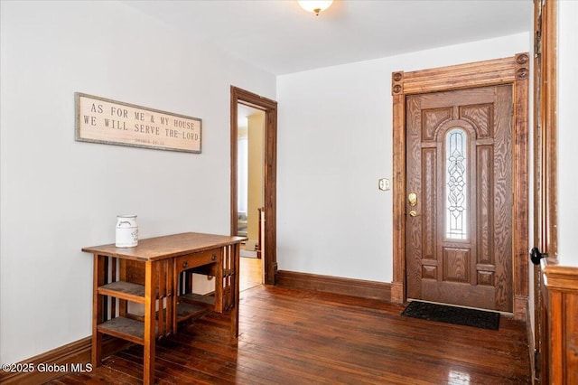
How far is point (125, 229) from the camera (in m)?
2.408
